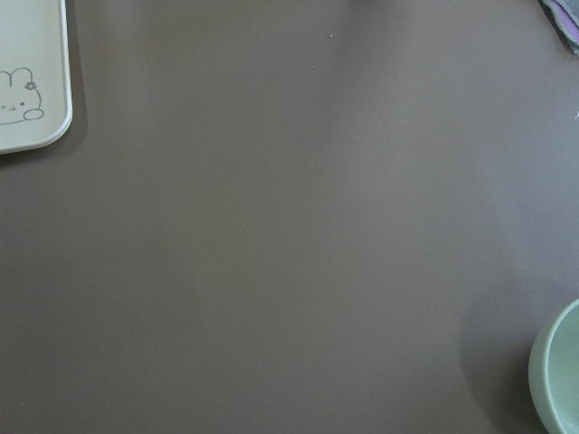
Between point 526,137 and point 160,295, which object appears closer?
point 160,295

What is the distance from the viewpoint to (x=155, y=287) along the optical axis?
1.138 ft

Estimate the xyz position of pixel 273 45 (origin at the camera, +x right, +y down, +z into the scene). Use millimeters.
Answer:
(-17, -181, 437)

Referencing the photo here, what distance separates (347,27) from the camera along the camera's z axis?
17.74 inches

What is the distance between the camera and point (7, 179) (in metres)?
0.372

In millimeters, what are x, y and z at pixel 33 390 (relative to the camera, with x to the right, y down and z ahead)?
(-194, 129, 316)

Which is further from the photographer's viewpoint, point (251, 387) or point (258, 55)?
point (258, 55)

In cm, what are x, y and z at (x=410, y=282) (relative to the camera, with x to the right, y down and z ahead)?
(10.3, 5.4, 36.0)

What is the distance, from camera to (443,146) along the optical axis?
16.04 inches

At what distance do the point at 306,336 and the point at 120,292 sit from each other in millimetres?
155

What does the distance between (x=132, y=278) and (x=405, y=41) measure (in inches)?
14.31

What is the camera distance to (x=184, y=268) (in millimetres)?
354

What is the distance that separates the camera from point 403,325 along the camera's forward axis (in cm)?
34.7

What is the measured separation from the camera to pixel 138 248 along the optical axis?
0.357 metres

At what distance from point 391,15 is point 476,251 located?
0.891ft

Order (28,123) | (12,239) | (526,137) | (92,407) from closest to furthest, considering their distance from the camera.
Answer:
(92,407)
(12,239)
(28,123)
(526,137)

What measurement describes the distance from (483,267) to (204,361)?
9.80 inches

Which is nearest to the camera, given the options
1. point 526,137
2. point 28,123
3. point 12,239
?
point 12,239

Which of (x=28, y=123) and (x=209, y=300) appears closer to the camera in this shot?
(x=209, y=300)

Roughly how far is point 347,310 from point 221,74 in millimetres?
260

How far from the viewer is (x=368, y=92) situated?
42.4cm

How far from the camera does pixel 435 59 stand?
44.3cm

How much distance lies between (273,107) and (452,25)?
225 mm
